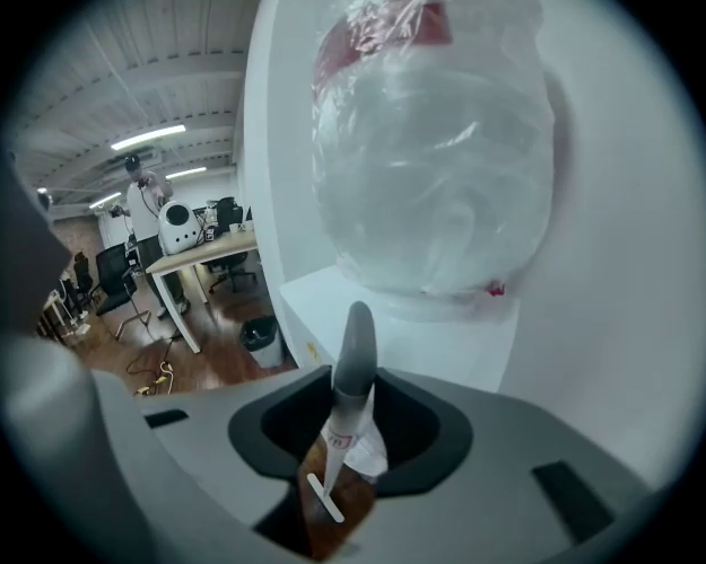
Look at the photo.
Comparing how far the spot at pixel x=443, y=229 and the spot at pixel x=263, y=326 are from the camera, the nearer is the spot at pixel x=443, y=229.
From the viewpoint of this photo, the spot at pixel x=229, y=366 is 989 mm away.
Of the spot at pixel x=271, y=308 and the spot at pixel x=415, y=153, the one in front from the camera's view is the spot at pixel x=415, y=153.
Weighing the spot at pixel x=208, y=250 against the spot at pixel x=340, y=342 for camera distance, the nearer is the spot at pixel x=340, y=342.
The actual distance between the spot at pixel x=263, y=326 and the spot at pixel x=443, y=229 is close to 1177 mm.
